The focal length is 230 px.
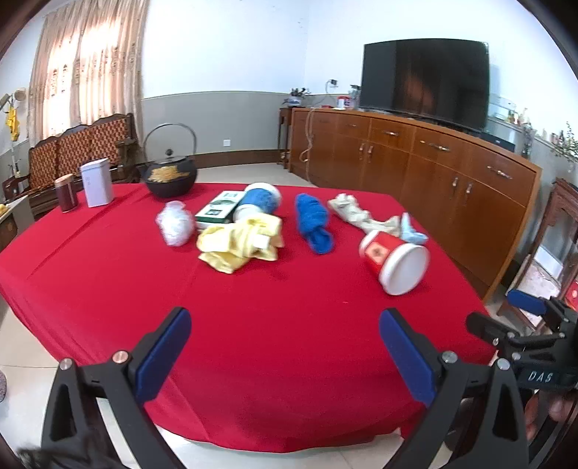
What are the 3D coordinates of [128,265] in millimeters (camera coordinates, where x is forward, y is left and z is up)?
(279, 244, -45)

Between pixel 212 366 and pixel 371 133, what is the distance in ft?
5.276

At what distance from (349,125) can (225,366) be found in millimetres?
1765

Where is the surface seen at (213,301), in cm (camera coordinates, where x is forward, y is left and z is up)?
(24.4, 8.7, -7.8)

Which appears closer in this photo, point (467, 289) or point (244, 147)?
point (467, 289)

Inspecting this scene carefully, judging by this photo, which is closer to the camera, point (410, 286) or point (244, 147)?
point (410, 286)

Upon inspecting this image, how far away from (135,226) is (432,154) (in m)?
1.356

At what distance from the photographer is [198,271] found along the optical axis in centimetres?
28.7

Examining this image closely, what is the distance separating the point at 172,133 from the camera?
2.184 m

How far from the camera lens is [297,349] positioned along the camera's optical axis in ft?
0.648

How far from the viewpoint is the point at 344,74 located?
6.330ft

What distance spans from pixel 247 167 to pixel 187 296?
2.607 metres

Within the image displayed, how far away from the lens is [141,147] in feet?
6.734

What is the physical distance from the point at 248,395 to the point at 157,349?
13.2cm

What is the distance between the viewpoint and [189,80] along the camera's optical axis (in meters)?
1.963

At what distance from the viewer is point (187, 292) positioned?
250mm

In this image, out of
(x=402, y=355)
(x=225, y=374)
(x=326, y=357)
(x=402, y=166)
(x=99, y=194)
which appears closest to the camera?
(x=402, y=355)

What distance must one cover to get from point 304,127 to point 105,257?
84.83 inches

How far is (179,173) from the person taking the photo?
48.9 cm

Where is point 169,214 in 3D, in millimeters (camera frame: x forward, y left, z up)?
(335, 197, 35)

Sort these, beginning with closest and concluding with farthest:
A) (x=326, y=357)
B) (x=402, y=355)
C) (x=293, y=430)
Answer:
(x=402, y=355) < (x=293, y=430) < (x=326, y=357)

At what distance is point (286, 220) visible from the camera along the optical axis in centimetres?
43.1

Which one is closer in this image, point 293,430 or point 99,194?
point 293,430
